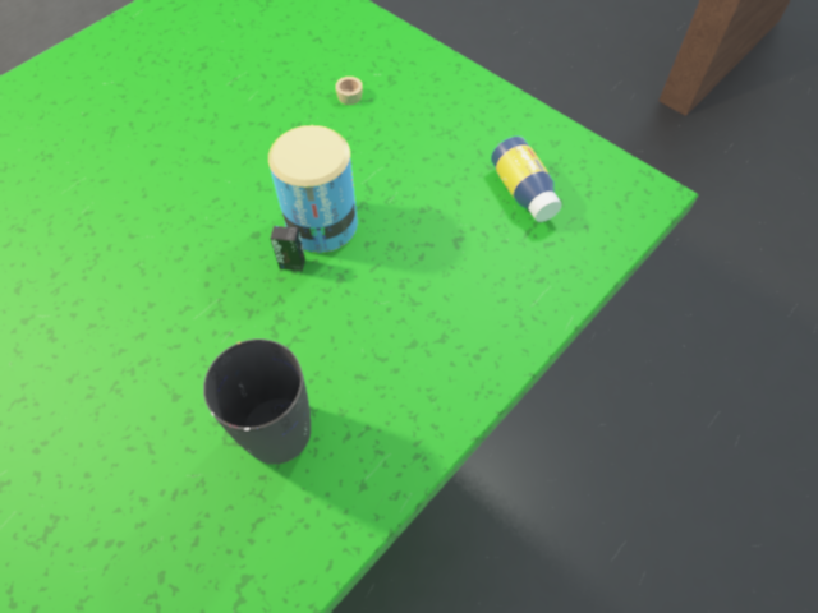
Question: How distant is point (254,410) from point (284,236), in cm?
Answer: 16cm

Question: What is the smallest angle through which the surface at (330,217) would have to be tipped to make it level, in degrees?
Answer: 90°

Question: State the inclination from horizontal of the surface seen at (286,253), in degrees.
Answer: 90°

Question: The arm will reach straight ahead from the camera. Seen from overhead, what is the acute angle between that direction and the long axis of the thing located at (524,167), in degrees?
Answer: 23°

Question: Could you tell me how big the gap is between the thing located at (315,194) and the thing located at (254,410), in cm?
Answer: 15cm

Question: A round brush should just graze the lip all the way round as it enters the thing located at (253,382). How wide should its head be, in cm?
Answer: 7cm

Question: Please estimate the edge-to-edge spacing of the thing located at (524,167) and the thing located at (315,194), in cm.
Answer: 16cm

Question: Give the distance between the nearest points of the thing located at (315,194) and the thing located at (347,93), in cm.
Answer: 14cm

